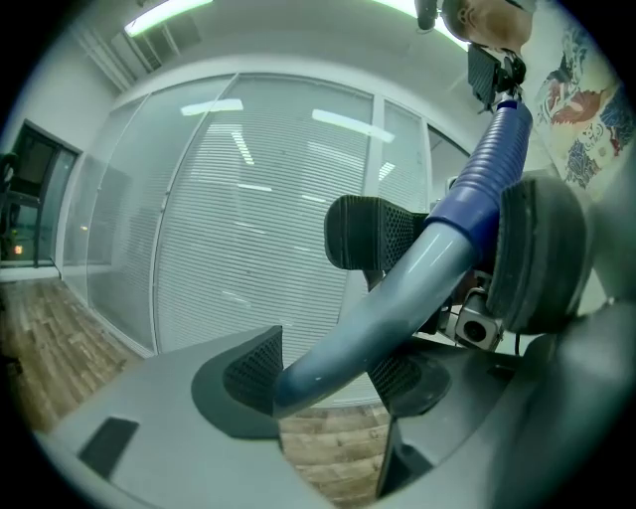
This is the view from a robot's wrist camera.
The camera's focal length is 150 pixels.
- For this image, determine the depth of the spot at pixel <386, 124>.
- 87.9 centimetres.
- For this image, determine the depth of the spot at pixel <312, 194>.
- 81.5 centimetres.
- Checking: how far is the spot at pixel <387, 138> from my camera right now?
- 87.7 centimetres.
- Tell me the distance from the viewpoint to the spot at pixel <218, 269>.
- 73.6 centimetres.
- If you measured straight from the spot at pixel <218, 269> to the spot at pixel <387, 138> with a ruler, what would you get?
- 140.6 centimetres.
